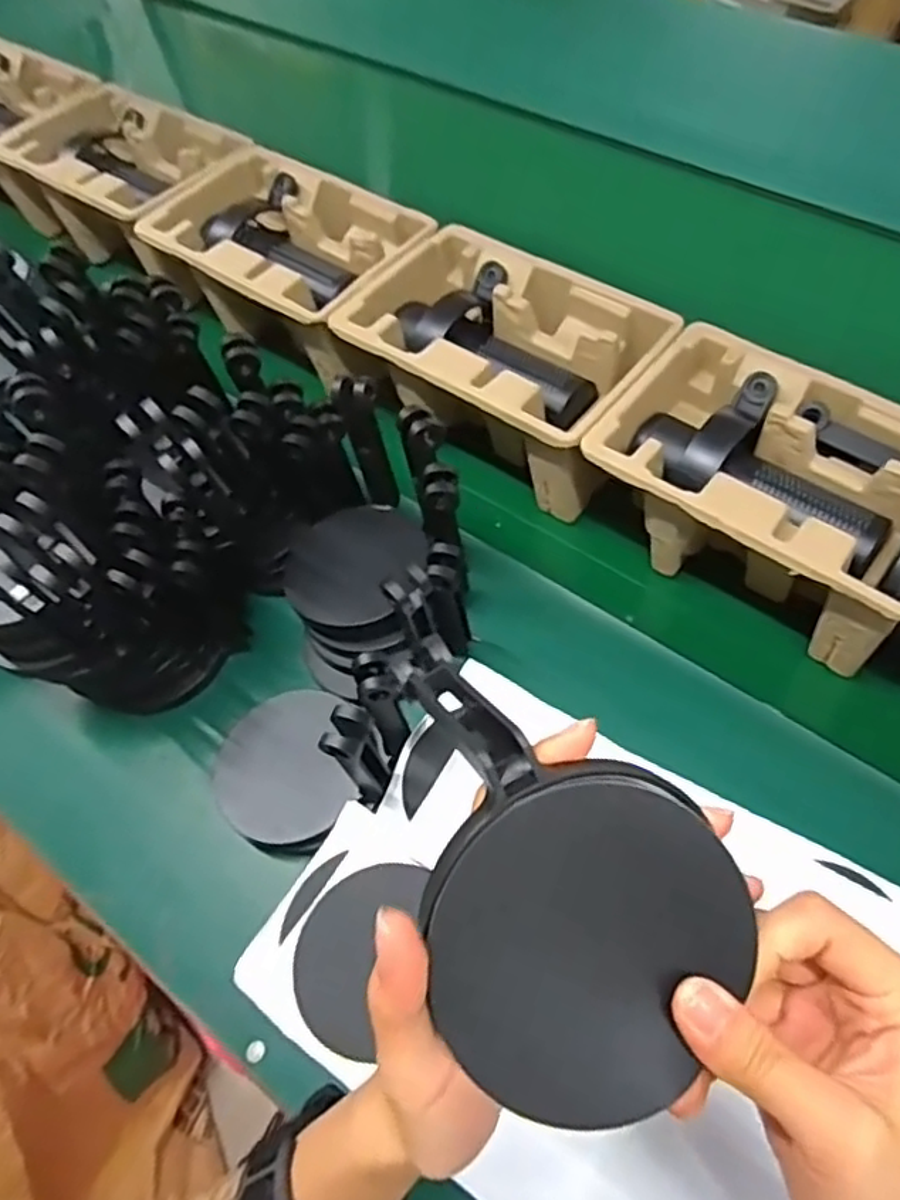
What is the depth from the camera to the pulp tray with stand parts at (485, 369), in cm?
61.8
